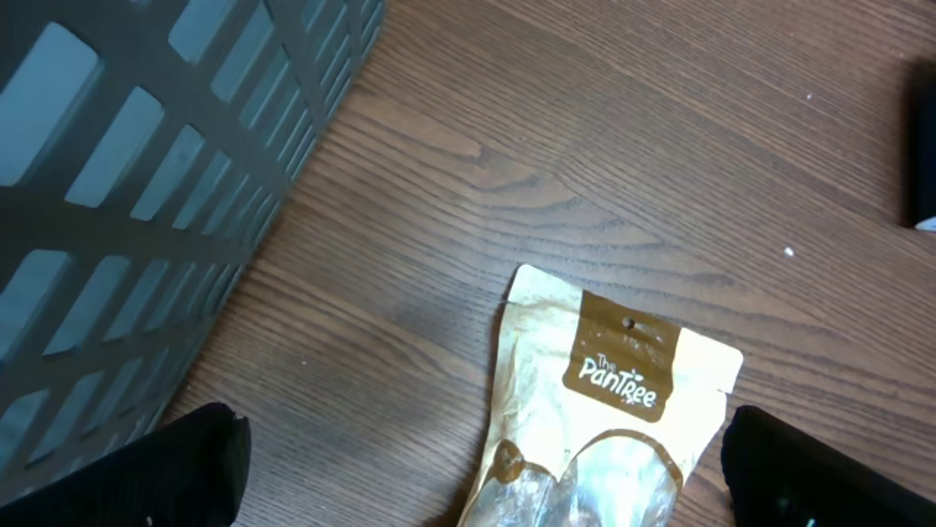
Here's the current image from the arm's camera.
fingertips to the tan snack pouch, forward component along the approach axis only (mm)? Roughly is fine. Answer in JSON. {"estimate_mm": 148}
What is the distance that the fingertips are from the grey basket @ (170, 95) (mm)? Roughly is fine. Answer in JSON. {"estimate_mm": 104}
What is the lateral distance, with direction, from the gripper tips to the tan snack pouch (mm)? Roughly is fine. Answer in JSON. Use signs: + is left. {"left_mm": -86}
